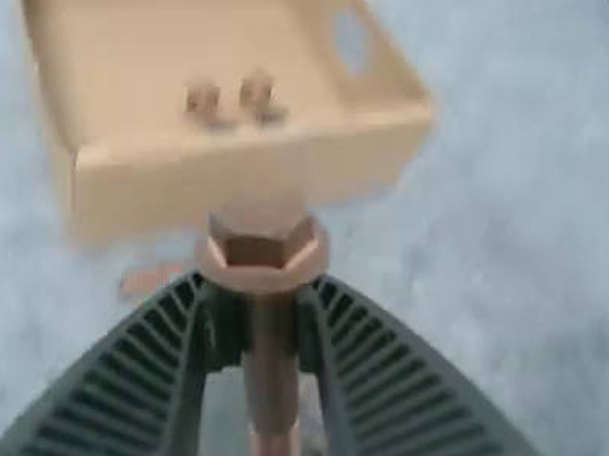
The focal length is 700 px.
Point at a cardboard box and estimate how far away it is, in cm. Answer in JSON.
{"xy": [145, 2], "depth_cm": 46.8}
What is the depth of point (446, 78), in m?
0.51
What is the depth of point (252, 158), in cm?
33.3
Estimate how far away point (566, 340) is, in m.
0.38
